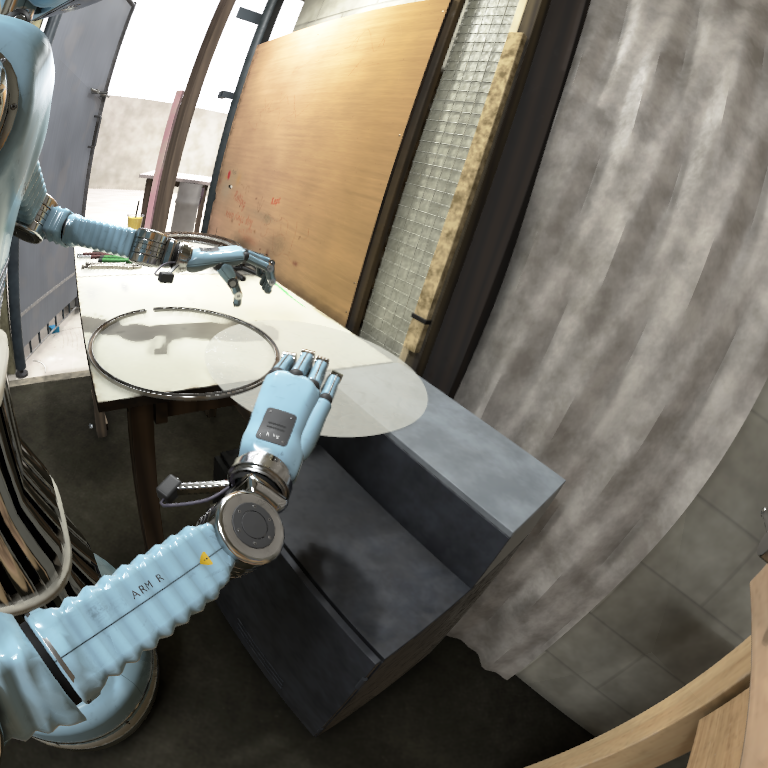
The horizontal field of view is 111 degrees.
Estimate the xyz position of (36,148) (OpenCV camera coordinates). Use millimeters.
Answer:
(-364, -247, 248)

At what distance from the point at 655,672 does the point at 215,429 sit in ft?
5.70

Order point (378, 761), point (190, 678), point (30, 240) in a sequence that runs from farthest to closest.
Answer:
point (190, 678)
point (378, 761)
point (30, 240)

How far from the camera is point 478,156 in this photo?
2.281 feet

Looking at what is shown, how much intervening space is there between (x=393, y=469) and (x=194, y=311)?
0.56 metres

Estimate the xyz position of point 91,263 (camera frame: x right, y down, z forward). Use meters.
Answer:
(-0.836, -0.345, 0.884)

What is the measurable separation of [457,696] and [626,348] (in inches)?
38.39

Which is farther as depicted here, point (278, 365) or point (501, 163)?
point (501, 163)

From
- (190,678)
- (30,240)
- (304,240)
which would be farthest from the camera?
(304,240)

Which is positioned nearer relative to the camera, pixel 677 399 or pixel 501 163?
pixel 677 399

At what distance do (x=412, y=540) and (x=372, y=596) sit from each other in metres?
0.14

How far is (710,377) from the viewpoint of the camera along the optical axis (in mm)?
536

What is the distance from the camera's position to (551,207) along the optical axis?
67.7 cm

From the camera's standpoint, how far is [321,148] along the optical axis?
1.01 meters

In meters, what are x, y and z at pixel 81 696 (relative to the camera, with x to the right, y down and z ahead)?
(-0.171, 0.177, 0.127)

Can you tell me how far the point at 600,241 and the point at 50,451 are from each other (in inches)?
69.96

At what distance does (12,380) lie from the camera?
1.27m

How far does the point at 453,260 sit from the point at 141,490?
0.76m

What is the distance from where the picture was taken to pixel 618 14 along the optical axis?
472 millimetres

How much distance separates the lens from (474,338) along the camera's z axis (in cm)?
84.8

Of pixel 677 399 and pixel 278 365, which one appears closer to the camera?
pixel 278 365

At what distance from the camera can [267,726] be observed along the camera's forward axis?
64.9 cm

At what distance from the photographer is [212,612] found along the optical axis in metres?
0.88
